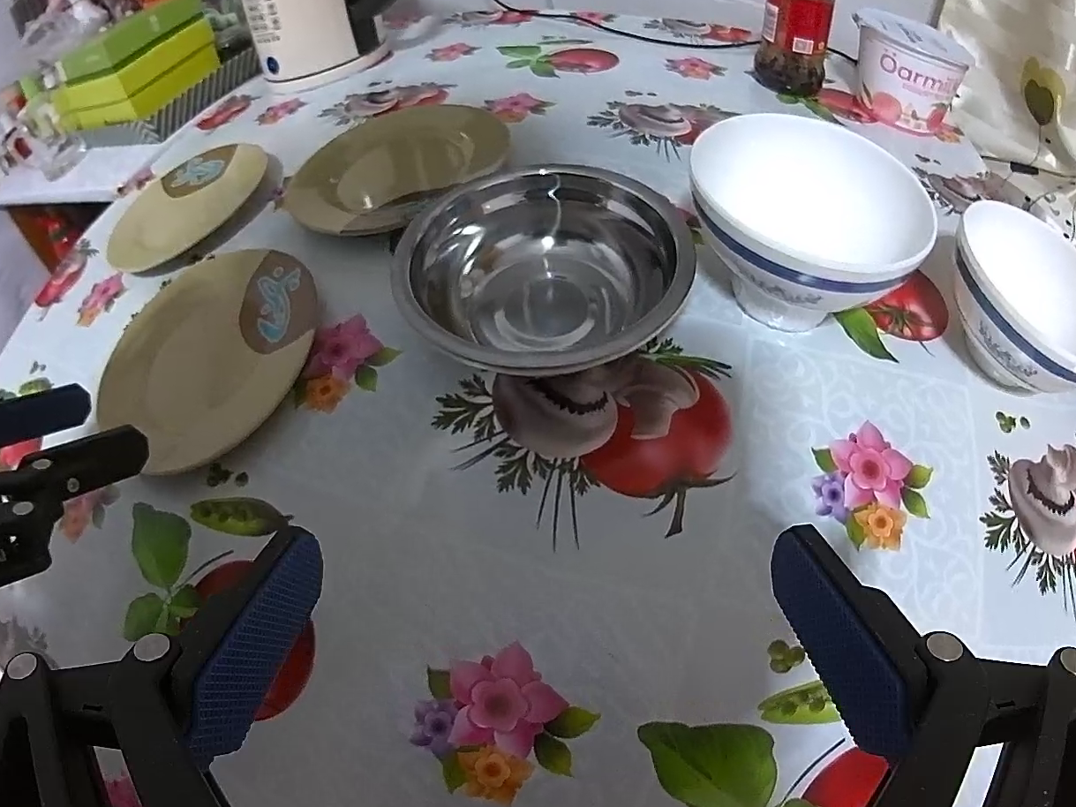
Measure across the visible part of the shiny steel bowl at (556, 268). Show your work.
Real size ≈ 12.7 cm
Opposite edges: (393, 289), (694, 253)
Size in pixels = sqrt((694 - 393)^2 + (289 - 253)^2) = 303 px
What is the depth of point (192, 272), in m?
0.284
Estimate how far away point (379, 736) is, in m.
0.151
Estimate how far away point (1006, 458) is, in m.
0.186
